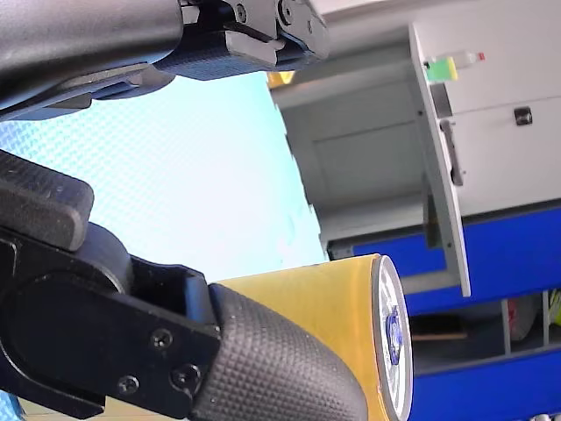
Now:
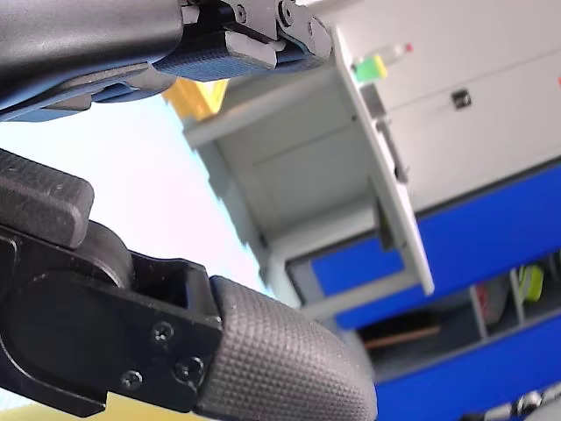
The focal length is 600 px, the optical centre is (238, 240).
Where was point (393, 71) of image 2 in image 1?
[463, 76]
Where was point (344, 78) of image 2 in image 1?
[417, 73]
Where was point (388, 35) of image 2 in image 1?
[463, 39]
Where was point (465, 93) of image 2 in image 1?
[526, 111]
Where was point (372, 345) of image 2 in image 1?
hidden
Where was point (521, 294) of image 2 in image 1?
[550, 316]
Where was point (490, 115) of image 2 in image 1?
[548, 135]
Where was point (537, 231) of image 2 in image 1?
out of view
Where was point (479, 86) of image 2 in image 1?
[540, 107]
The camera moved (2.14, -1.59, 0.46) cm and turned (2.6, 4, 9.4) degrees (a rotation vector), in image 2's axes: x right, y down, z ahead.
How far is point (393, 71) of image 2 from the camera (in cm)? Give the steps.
Same point in image 1: (463, 76)
Lens distortion: too large to triangulate
Estimated depth ~ 246.1 cm
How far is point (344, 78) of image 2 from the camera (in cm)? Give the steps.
Same point in image 1: (417, 73)
Lens distortion: too large to triangulate
Estimated depth ~ 163.2 cm
